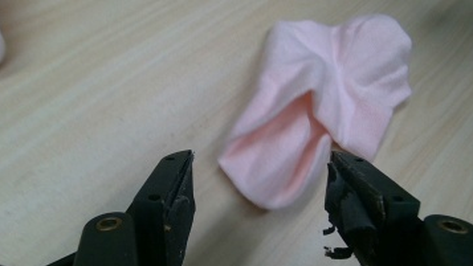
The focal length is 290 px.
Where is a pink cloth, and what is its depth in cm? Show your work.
Position in the image: (334, 86)
Endpoints: (258, 85), (381, 135)
Apparent size = sqrt((381 - 258)**2 + (135 - 85)**2) = 133 px
True size ~ 7.8 cm
Distance from the camera = focal length * true size / apparent size = 290 * 7.8 / 133 = 17.0 cm
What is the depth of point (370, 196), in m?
0.08
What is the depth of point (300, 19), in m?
0.19
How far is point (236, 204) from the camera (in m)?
0.14
